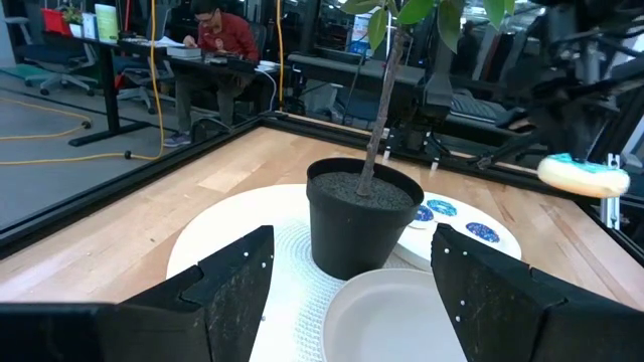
### How far away along the pointing direction is the plant pot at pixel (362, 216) from the gripper fingertips? (in millimeters)
166 mm

### Sighting down the gripper, is the plant pot within 41 mm of that line? (Y/N)
N

